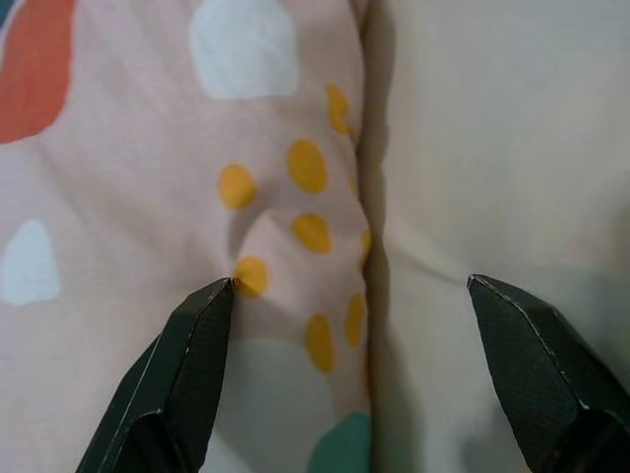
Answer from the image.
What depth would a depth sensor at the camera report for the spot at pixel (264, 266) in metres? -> 0.106 meters
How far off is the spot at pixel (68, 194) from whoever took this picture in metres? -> 0.115 meters
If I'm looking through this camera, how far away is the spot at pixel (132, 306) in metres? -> 0.116 meters
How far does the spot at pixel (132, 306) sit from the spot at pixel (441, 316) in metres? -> 0.091 meters
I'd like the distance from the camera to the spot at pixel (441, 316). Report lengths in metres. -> 0.117 meters
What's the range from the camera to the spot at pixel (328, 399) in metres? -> 0.114 meters
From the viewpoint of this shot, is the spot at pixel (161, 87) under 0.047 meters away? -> no
